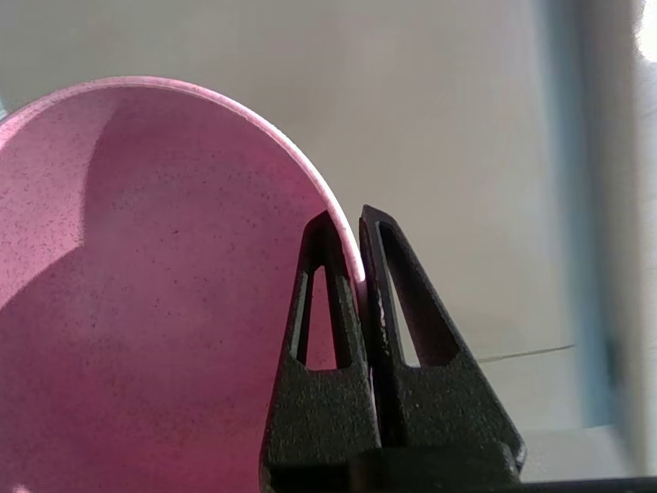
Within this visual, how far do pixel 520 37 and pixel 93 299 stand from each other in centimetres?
22.5

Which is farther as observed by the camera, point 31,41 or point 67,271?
point 31,41

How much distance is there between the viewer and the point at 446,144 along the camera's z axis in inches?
10.41

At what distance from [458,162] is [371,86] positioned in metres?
0.065

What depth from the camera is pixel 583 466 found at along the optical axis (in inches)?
14.99

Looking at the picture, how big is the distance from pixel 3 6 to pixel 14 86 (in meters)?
0.044

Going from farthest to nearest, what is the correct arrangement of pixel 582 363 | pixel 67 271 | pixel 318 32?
pixel 582 363 → pixel 318 32 → pixel 67 271

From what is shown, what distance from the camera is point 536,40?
0.230m

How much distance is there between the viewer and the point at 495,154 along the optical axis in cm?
26.4

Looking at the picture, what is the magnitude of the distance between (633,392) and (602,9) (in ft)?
0.768

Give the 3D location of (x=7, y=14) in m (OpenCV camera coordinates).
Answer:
(-0.180, -0.130, 0.256)

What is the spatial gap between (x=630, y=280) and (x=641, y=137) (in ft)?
0.275

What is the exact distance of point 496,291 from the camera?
31.0 centimetres

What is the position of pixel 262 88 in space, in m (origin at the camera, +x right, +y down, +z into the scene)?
(-0.037, -0.088, 0.261)

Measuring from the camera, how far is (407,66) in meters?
0.246

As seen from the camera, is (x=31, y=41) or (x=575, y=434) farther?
(x=575, y=434)

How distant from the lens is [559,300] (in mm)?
306

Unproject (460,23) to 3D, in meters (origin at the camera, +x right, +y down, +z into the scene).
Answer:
(0.064, -0.109, 0.231)

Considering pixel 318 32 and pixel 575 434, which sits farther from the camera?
pixel 575 434

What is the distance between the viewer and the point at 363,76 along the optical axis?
25.1cm

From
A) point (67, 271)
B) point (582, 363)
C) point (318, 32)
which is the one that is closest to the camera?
point (67, 271)

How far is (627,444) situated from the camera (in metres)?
0.334

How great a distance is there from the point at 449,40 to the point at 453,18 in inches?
0.40
